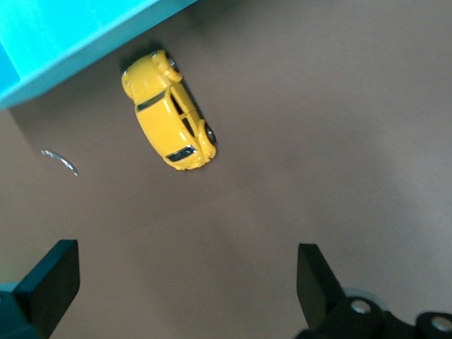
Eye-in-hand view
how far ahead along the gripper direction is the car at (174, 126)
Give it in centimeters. 14.7
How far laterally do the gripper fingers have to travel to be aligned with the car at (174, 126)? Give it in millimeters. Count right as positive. -21
